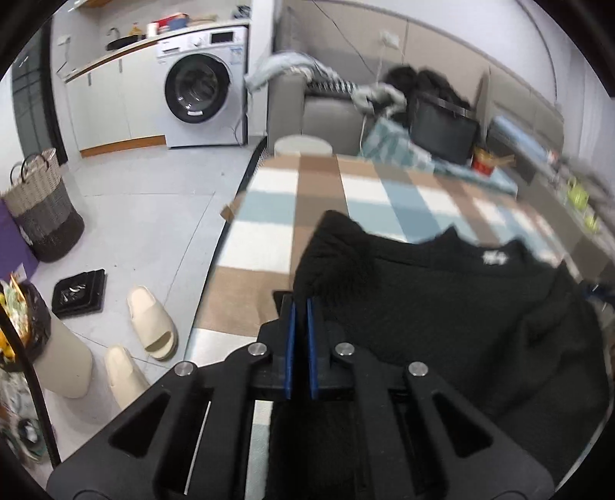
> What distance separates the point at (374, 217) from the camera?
28.2 centimeters.
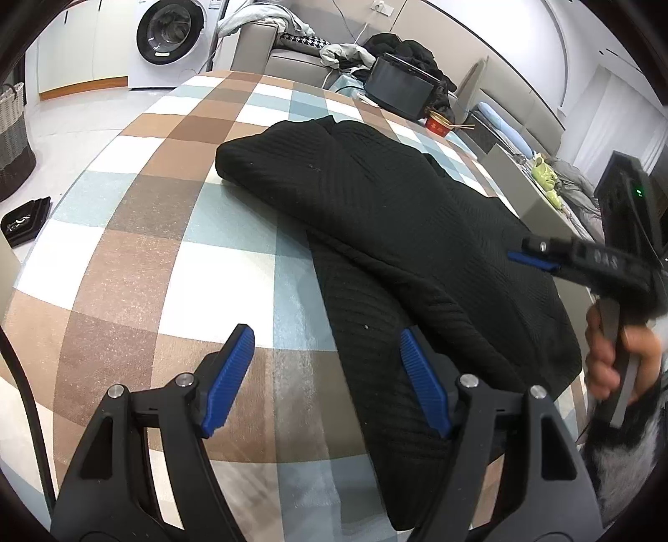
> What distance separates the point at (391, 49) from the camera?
148.4 centimeters.
